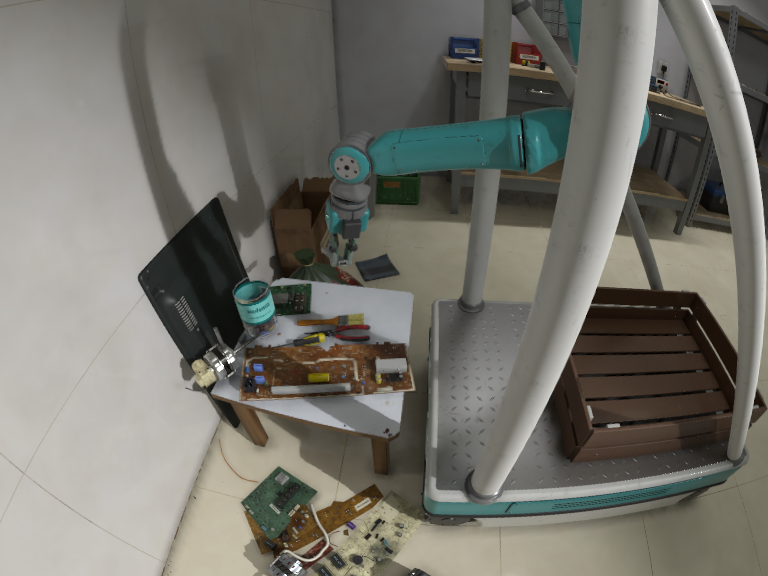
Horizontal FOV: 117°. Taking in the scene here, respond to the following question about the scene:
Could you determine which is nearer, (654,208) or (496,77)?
(496,77)

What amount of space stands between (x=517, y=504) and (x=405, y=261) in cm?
115.7

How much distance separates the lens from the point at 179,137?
2.418 ft

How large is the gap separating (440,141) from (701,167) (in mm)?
2080

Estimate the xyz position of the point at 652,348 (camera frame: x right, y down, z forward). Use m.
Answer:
(0.718, 0.162, 0.821)

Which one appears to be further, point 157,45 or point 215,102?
point 215,102

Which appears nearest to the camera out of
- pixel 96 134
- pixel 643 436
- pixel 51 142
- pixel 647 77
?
pixel 647 77

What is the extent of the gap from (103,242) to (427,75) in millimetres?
2041

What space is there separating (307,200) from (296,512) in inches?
49.21

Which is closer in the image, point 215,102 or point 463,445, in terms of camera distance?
point 463,445

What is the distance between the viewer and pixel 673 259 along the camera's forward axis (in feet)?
5.278

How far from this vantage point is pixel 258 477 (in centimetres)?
85.5

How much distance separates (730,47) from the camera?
116.5cm

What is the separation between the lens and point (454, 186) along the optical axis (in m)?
1.867

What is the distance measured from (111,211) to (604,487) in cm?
106.9

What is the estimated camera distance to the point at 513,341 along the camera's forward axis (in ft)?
2.948

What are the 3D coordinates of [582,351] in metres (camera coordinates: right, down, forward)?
(0.492, 0.157, 0.836)

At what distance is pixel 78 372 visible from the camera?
48.4cm

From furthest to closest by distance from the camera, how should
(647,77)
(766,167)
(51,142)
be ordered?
(766,167), (51,142), (647,77)

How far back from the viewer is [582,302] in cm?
30.2

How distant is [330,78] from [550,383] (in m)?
2.124

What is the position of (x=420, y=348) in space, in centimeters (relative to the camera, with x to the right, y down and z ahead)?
(11.9, 19.8, 121.6)

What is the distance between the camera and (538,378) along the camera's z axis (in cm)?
36.9
